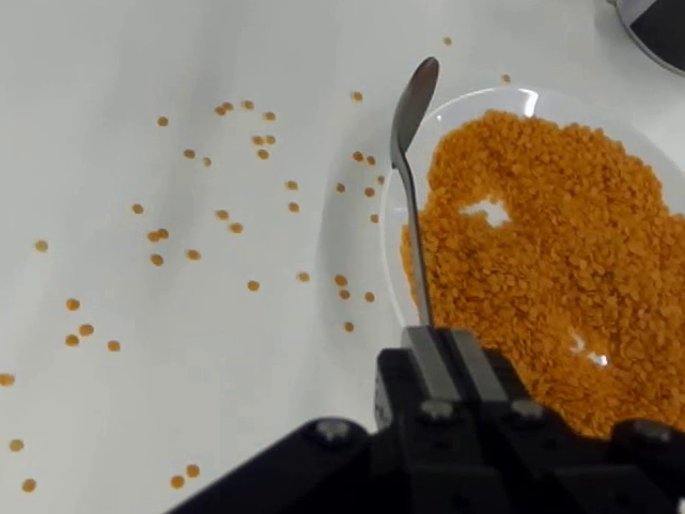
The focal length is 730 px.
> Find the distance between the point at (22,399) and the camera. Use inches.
9.3 in
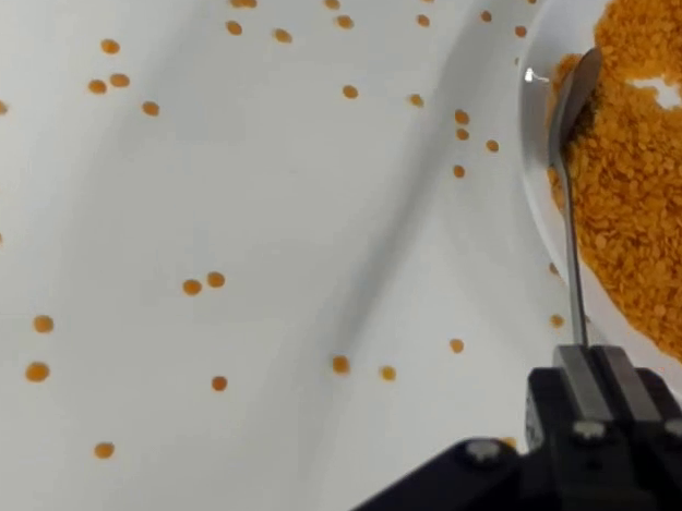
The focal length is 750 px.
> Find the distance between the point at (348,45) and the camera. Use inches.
9.6 in
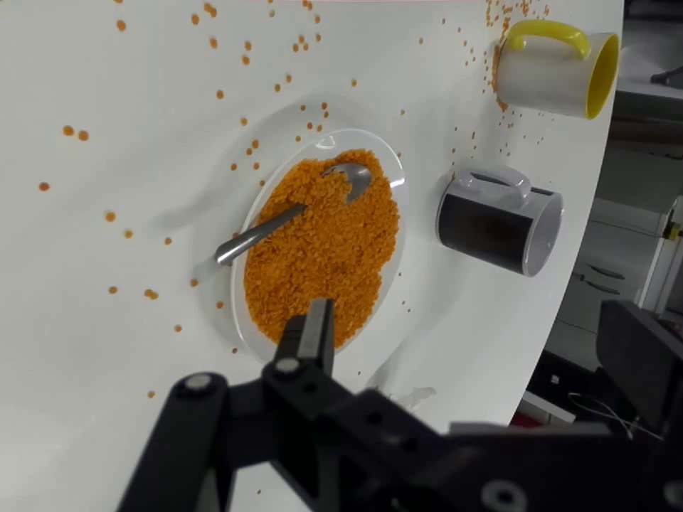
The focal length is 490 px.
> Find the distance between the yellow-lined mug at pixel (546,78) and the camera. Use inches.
18.3 in
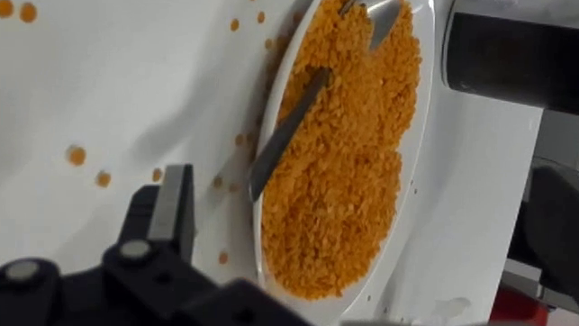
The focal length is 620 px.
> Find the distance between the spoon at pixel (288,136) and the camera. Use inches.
8.7 in
